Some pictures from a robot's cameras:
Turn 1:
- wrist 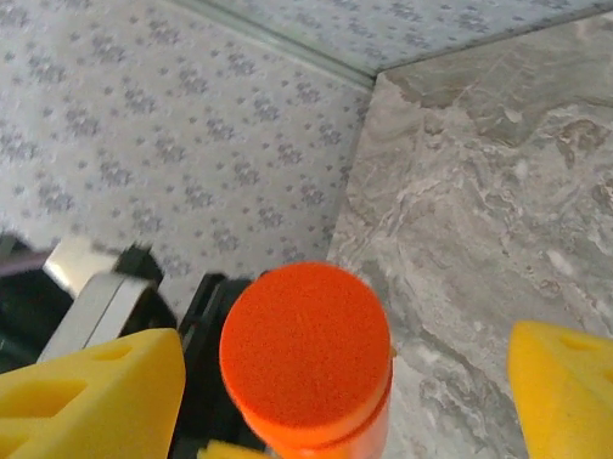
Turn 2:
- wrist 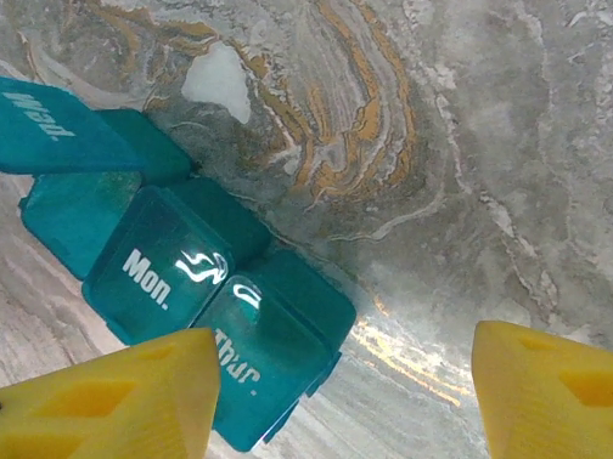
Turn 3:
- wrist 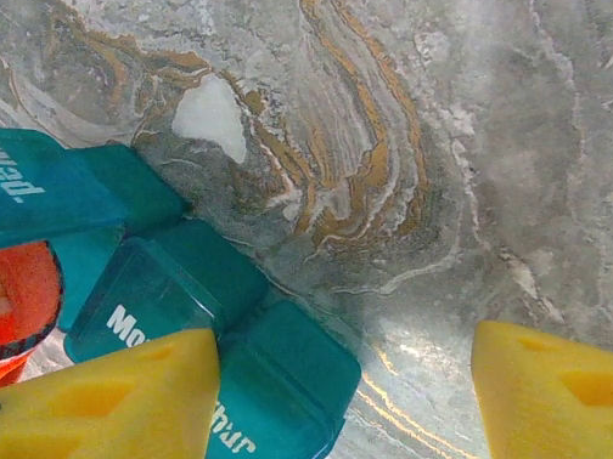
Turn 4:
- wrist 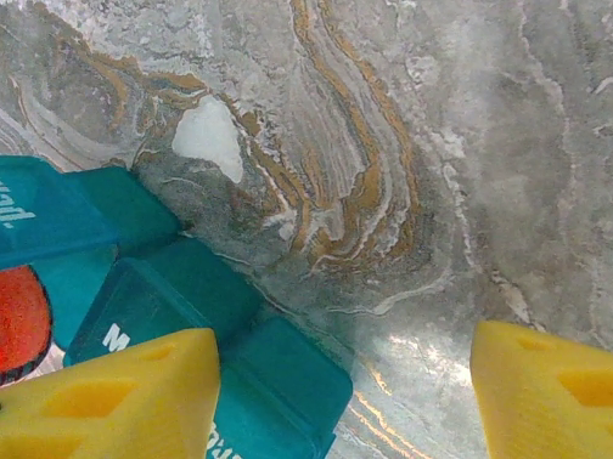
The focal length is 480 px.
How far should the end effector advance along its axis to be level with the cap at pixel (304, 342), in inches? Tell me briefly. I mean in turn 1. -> That'd be 1.4 inches.
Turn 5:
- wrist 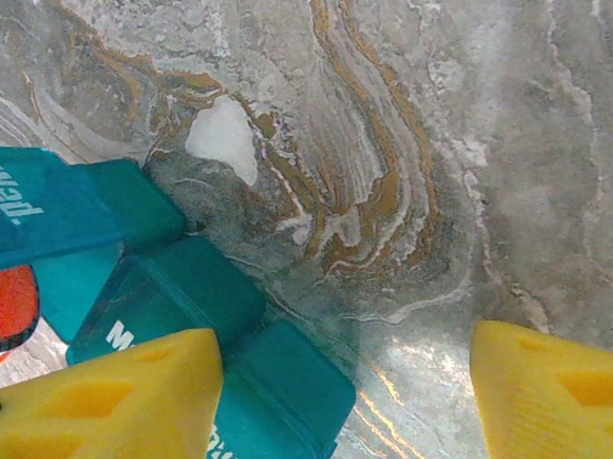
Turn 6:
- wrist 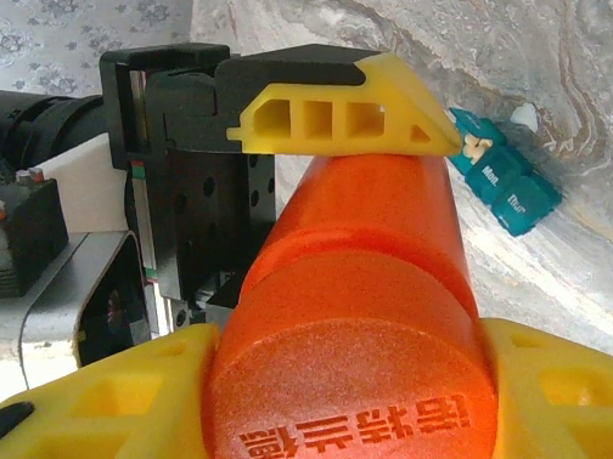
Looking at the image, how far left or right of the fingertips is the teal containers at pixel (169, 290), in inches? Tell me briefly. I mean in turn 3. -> Best guess: 1.4 inches to the left.
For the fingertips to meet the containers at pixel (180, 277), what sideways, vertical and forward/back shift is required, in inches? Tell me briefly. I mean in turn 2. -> 1.5 inches to the left, 0.1 inches up and 0.7 inches forward.
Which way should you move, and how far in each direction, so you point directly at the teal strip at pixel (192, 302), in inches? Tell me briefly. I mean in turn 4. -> Slide 1.2 inches to the left and 0.2 inches up.
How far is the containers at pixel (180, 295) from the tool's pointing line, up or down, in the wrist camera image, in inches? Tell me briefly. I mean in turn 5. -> Looks like 0.3 inches up.
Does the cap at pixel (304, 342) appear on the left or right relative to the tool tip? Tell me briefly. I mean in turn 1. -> Left!
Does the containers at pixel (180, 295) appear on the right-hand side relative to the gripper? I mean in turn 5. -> no
